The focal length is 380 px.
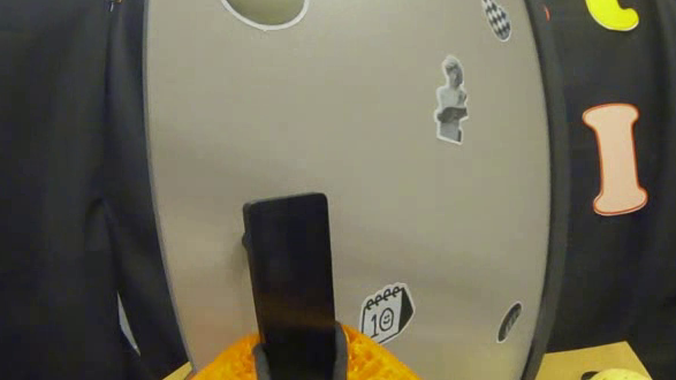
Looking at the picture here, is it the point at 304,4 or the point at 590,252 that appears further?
the point at 590,252

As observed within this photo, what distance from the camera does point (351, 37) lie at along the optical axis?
0.15 meters

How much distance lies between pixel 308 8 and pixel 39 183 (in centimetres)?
56.4

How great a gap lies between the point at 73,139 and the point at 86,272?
0.26 m

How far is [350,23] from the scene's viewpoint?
5.73 inches

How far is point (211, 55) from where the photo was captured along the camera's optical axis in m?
0.11

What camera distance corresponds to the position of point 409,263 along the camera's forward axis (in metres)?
0.17

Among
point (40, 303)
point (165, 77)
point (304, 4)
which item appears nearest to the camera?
point (165, 77)

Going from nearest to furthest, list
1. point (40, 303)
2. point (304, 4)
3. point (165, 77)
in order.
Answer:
point (165, 77) < point (304, 4) < point (40, 303)

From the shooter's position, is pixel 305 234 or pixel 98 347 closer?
pixel 305 234

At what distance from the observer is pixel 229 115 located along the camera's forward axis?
0.374 feet

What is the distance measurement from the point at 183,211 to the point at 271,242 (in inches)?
1.17

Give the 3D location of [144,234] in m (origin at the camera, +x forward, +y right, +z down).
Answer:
(0.549, -0.320, 0.087)

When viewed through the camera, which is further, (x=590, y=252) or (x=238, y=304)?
(x=590, y=252)

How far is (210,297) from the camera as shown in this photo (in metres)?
0.11

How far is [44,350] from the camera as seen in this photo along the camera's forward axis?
0.42 metres

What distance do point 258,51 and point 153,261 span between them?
0.55 m

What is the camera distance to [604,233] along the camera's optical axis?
0.61 meters

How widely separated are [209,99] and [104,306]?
23.64 inches

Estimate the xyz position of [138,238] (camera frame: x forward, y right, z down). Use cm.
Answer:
(55.0, -33.3, 9.7)

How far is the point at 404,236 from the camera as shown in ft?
0.55

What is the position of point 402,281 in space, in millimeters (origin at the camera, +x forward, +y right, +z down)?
(169, 31, 49)
